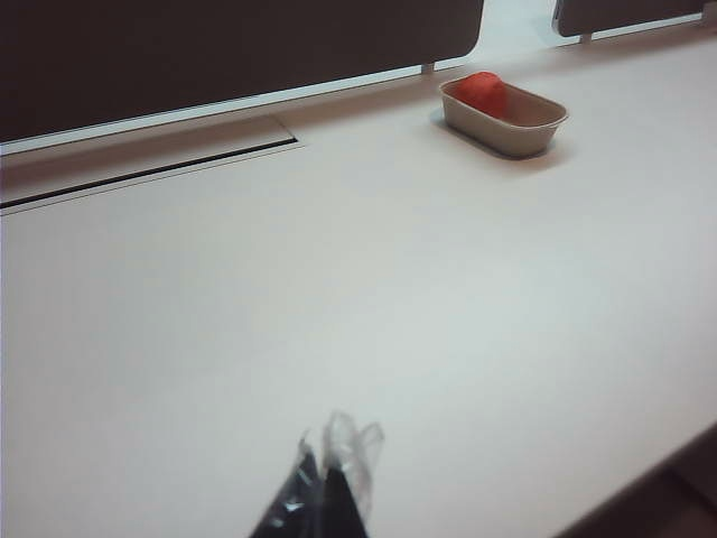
Operator: what depth is the spot at pixel (341,351) at
A) 16.7 inches B) 25.8 inches
Robot: A
Operator: Say which is more distant from the camera: the spot at pixel (243,465) or the spot at pixel (624,81).
A) the spot at pixel (624,81) B) the spot at pixel (243,465)
Robot: A
Operator: Which is closest to the camera between the spot at pixel (345,58) and the spot at pixel (157,479)?
A) the spot at pixel (345,58) B) the spot at pixel (157,479)
Robot: B
Operator: Tell me which of the spot at pixel (565,430) and the spot at pixel (657,123) sits nearer to the lens.
A) the spot at pixel (565,430) B) the spot at pixel (657,123)
Robot: A
Operator: Measure how far the spot at pixel (341,351) and the spot at pixel (157,479) are from each other.
A) 13.9 inches B) 6.3 inches
Robot: B
